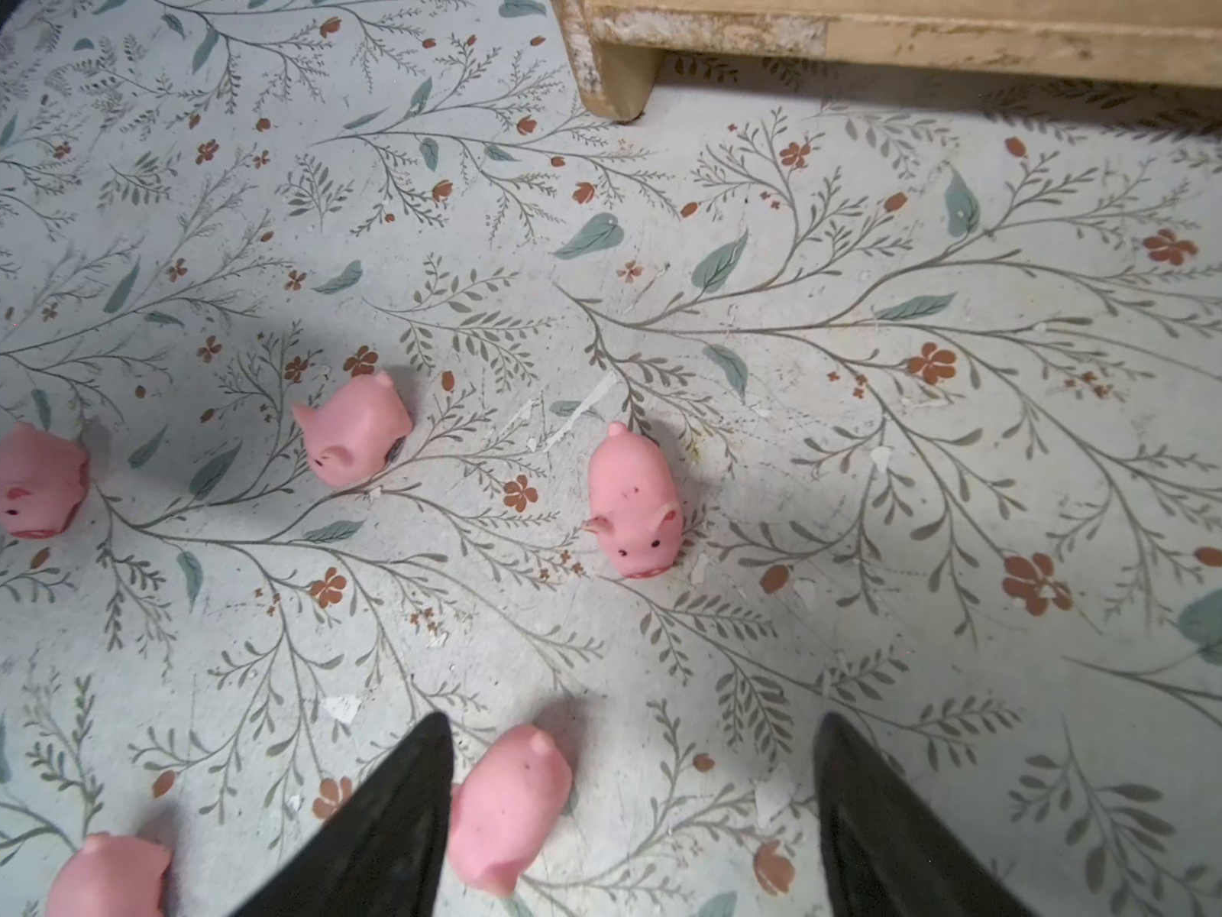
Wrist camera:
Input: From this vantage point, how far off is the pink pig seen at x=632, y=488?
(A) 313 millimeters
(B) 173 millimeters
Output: (B)
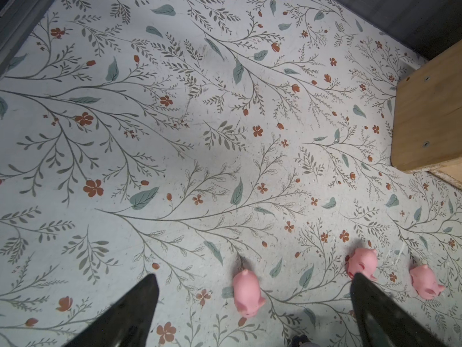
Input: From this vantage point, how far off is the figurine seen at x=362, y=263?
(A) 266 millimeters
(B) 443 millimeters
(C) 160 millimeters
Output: (A)
